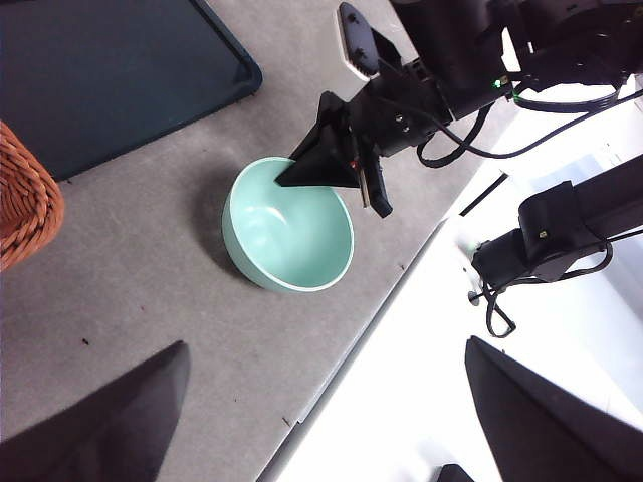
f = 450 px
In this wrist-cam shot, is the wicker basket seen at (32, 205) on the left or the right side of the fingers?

left

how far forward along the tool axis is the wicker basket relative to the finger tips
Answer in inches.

6.1

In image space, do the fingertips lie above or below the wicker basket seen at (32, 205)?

below

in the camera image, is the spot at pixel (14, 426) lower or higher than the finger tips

lower

